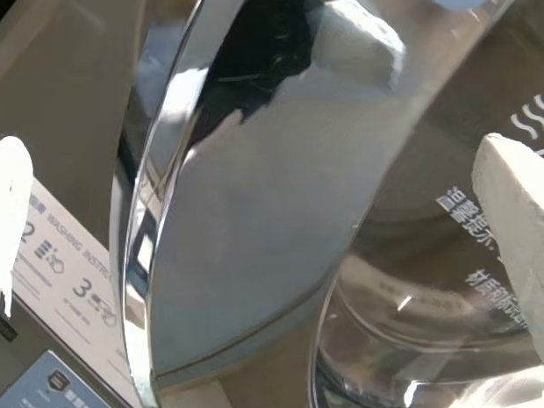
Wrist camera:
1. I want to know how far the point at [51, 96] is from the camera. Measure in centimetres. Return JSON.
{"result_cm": 44.7}
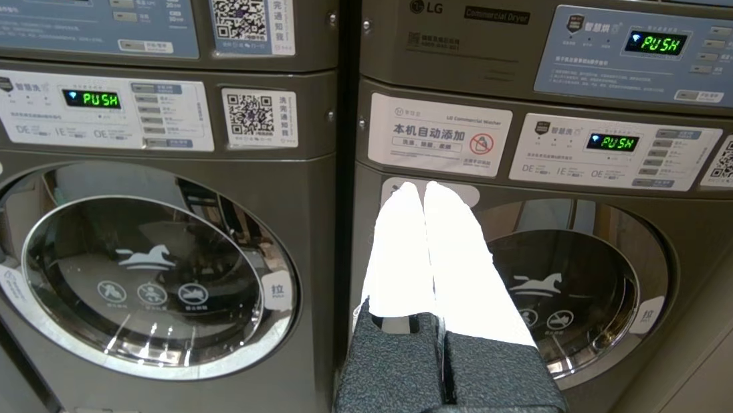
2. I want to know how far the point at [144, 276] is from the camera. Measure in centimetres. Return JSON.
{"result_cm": 81.2}
